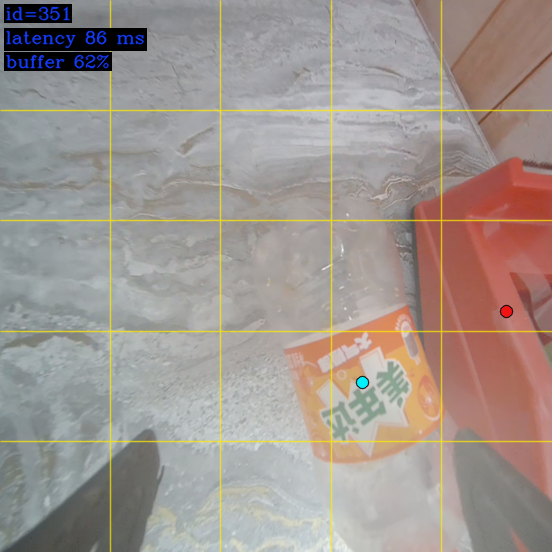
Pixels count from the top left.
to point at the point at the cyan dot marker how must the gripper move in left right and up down Slide 2.1cm to the right and 0.6cm up.
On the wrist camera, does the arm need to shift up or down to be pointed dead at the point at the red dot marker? Move the hand up.
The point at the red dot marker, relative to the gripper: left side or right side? I'd say right.
